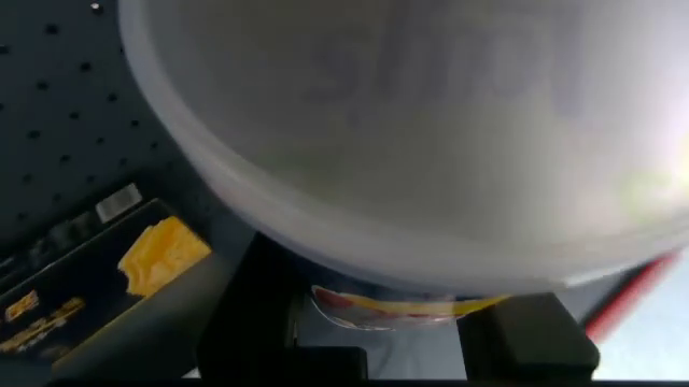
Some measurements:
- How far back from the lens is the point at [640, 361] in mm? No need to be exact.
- 275 mm
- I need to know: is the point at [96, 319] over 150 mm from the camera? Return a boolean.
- true
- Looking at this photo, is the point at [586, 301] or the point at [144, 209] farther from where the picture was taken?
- the point at [586, 301]
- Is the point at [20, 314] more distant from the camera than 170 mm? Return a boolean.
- true
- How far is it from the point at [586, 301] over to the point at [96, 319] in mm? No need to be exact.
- 417 mm
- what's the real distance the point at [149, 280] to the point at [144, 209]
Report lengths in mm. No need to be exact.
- 86 mm
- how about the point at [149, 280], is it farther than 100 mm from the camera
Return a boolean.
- true
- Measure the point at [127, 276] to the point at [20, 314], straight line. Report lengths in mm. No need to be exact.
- 66 mm
